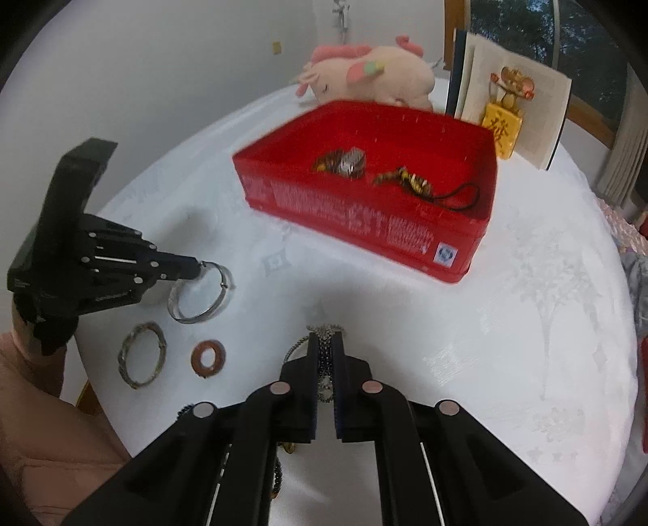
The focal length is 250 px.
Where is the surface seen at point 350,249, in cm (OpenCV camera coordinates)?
(2.4, -2.4, 22.1)

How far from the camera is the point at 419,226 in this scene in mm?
164

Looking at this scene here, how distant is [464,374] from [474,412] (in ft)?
0.096

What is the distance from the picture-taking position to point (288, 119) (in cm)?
45.9

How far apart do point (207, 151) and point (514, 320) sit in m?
0.558

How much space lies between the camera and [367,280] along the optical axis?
0.656ft

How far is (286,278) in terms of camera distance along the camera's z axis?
211 mm

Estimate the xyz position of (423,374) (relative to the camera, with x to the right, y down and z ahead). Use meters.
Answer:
(0.068, 0.066, 0.150)

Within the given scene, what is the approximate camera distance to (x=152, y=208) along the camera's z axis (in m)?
0.330

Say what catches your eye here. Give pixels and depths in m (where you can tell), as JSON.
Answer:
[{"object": "yellow figurine", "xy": [504, 126], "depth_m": 0.277}, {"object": "open book", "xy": [539, 117]}, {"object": "silver bead chain", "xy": [324, 336]}, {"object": "twisted bangle", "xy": [142, 360]}]

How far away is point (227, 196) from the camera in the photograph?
11.92 inches

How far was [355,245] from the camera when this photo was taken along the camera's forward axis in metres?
0.221

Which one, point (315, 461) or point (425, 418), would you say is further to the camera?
point (315, 461)

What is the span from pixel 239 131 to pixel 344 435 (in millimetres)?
580

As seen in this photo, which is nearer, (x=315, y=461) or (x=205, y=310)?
(x=315, y=461)

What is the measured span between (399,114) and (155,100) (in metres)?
0.994

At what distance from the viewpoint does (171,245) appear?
261 millimetres

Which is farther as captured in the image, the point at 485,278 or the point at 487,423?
the point at 485,278
